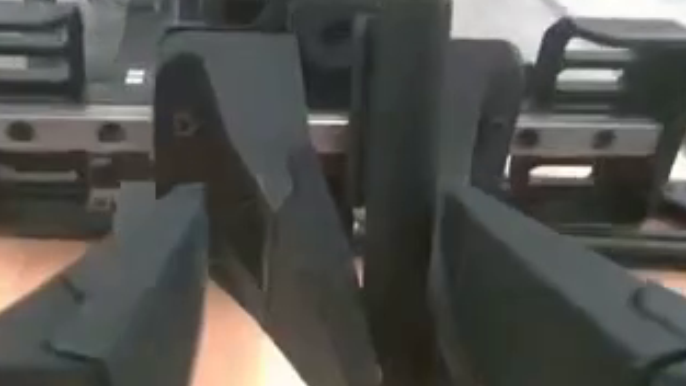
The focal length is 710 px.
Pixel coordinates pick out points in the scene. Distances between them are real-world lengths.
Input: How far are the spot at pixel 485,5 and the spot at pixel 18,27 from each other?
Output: 3036mm
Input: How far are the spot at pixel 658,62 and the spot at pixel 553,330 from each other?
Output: 132mm
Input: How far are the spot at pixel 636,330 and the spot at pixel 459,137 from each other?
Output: 64mm
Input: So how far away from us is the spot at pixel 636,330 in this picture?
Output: 70mm
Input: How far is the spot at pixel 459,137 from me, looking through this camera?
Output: 130mm
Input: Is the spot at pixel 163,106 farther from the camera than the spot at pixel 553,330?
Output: Yes
